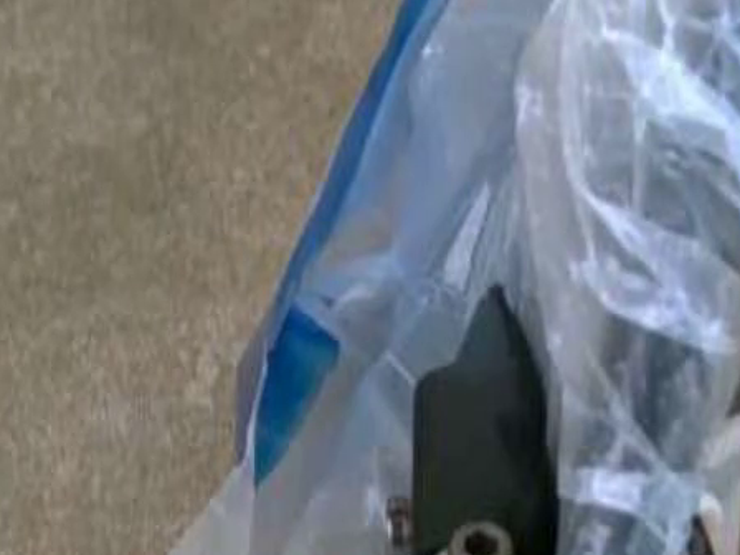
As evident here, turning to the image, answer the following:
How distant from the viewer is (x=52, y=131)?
18.24 inches

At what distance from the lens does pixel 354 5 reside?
0.554m

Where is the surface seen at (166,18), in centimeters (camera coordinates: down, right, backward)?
(-11.6, -12.1, -50.9)

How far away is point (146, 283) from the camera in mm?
446

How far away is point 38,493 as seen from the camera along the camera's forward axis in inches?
15.49

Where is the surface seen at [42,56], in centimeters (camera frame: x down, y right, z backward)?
(-9.2, -18.2, -47.8)

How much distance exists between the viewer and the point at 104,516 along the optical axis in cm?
39.7

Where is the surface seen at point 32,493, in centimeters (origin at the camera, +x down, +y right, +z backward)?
(7.7, -15.9, -39.3)

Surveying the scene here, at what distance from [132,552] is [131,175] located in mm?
159

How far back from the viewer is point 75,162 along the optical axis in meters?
0.460

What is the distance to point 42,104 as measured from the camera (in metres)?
0.467

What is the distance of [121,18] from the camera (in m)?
0.501

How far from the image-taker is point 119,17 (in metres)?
0.501
